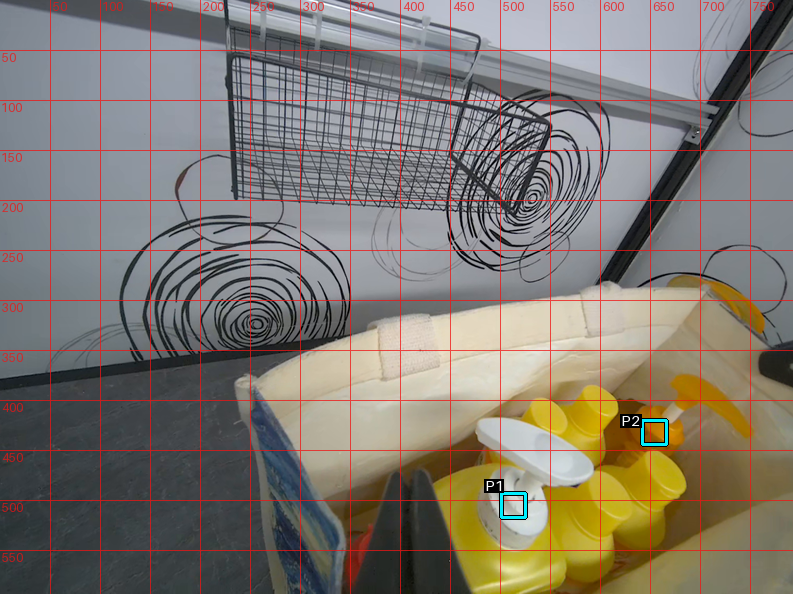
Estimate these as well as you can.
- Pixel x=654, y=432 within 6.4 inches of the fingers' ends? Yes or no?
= no
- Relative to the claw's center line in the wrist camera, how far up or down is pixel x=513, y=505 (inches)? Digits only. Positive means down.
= +3.7
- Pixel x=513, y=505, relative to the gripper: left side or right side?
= right
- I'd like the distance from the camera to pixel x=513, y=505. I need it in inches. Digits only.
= 7.3
